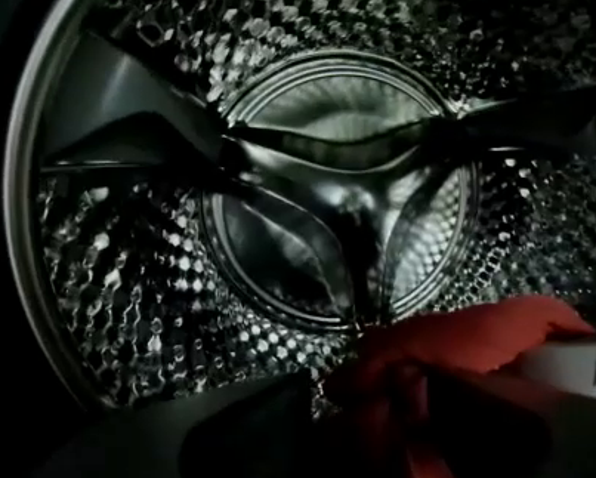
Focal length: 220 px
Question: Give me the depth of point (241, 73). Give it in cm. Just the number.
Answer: 31.8

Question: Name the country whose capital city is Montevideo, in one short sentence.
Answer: Montevideo is the capital of Uruguay.

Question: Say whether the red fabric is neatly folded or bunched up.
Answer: Bunched up

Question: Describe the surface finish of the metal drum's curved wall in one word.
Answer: Dimpled

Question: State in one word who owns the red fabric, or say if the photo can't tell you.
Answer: Unknown

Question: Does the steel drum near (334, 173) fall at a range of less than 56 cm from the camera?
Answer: Yes

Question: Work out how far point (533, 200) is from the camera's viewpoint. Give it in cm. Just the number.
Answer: 23.5

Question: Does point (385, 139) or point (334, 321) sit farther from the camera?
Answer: point (334, 321)

